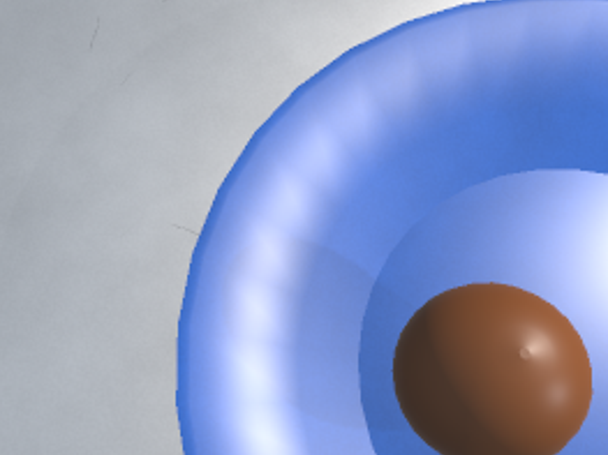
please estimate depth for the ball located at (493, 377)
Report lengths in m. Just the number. 0.141
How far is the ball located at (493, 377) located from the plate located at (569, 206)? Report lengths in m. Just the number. 0.078
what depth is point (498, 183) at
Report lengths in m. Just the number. 0.203
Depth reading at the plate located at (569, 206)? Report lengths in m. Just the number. 0.202
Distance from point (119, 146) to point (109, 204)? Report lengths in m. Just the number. 0.018
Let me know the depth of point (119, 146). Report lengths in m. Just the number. 0.199
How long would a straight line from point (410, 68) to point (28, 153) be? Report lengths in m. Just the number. 0.107
